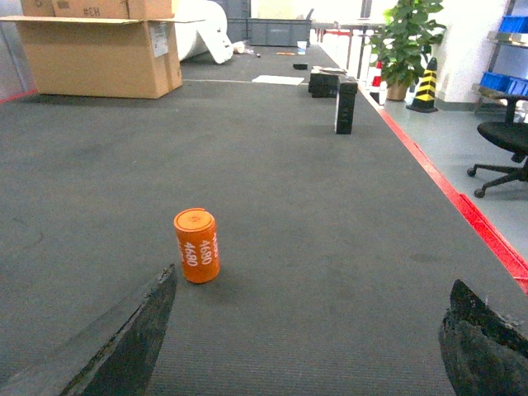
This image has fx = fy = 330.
The real width of the orange cap seen at (x=196, y=246) is roughly 0.043 m.
From one end to the other, the orange cap seen at (x=196, y=246) is roughly 0.092 m.
